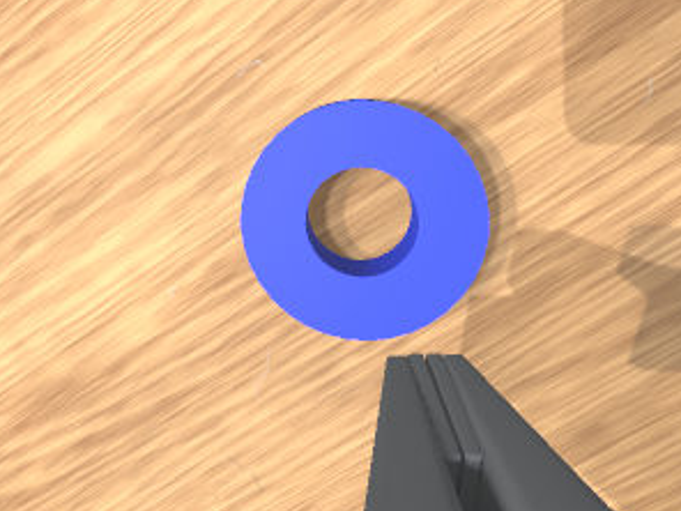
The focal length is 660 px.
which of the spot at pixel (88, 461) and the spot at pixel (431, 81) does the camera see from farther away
The spot at pixel (88, 461).
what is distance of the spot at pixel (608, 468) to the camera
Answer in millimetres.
Around 234 mm.
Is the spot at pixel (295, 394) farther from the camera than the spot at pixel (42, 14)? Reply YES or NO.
YES.
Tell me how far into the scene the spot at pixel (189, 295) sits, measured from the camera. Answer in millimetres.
Around 219 mm.
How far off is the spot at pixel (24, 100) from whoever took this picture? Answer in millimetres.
Around 202 mm.
